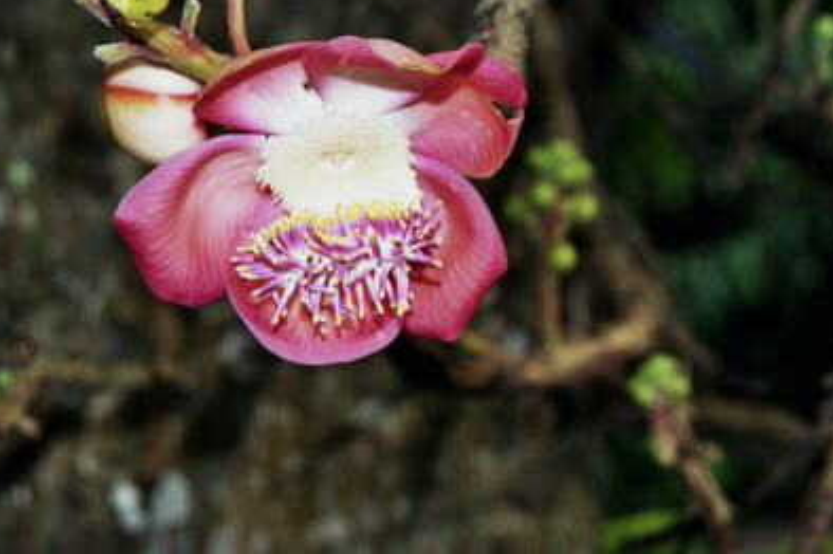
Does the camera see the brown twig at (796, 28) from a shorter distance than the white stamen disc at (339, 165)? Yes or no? no
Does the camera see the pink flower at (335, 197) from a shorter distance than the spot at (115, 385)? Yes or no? yes
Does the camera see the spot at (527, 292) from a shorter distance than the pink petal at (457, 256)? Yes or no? no
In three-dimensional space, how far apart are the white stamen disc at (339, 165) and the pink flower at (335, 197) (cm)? approx. 0.8 centimeters
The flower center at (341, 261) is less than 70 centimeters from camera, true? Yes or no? yes
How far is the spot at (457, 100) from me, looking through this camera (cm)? approx. 42.3 centimeters
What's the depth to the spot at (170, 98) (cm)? approx. 39.2 centimeters
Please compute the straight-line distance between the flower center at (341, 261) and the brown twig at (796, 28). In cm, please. approx. 28.8 centimeters
